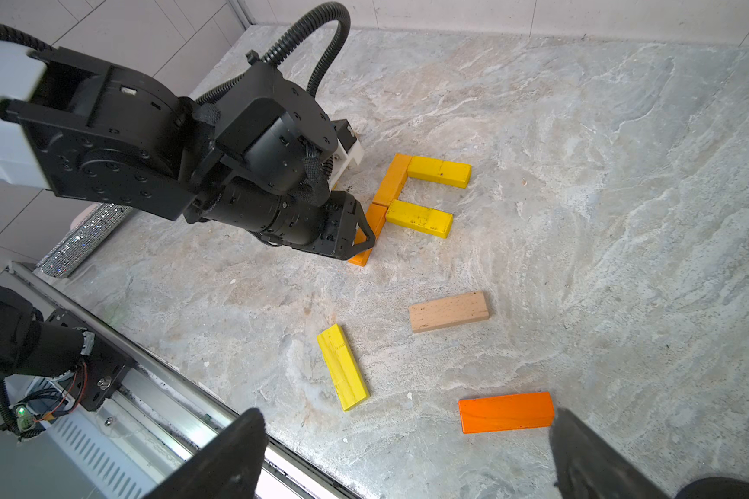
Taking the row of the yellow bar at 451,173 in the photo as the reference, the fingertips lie below it.
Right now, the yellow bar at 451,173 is 14.3 in from the gripper tips.
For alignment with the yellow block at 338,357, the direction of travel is left.
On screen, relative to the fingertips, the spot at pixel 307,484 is lower.
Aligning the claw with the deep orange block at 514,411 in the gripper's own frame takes 4.3 in to the right and 6.7 in down.
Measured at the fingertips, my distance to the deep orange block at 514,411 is 9.5 in.
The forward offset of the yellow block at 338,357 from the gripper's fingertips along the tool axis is 7.5 in.
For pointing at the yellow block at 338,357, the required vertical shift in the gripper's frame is down.
